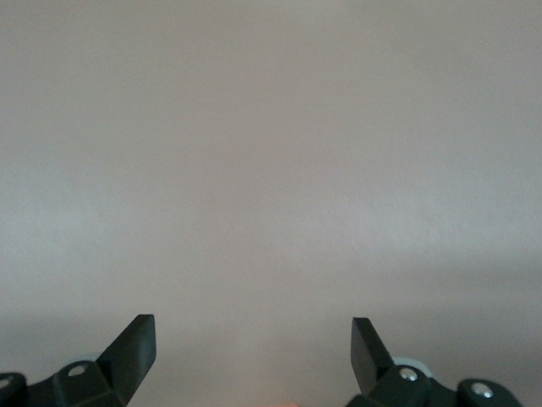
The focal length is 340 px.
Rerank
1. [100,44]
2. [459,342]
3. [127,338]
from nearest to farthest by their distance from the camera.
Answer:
1. [127,338]
2. [459,342]
3. [100,44]

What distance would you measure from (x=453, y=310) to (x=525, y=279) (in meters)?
0.093

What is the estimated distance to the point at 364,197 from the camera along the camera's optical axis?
36.1cm

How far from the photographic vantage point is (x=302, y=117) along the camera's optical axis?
0.373 meters

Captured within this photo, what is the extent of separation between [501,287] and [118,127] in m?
0.446

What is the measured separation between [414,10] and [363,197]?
0.253m

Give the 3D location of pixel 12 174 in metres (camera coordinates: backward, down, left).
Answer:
(-0.334, -0.029, 0.258)

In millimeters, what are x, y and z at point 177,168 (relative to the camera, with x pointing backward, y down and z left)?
(-349, -36, 98)

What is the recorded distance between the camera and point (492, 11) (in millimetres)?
426

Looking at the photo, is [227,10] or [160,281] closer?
[160,281]

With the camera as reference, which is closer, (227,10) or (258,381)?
(258,381)

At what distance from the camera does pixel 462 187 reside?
37.4 centimetres

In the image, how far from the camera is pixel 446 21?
0.416 meters

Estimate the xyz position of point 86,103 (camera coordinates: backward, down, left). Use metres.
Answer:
(-0.354, -0.106, 0.195)

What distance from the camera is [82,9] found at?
0.375 m

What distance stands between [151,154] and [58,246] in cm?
12.6

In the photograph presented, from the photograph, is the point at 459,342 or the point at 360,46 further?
the point at 360,46

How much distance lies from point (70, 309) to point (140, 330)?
0.764 feet

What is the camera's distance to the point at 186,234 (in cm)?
33.7

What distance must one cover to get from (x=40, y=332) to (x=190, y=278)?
0.474ft

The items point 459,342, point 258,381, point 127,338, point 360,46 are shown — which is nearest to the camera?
point 127,338

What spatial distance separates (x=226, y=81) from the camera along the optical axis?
373mm

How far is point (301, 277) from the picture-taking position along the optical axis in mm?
339
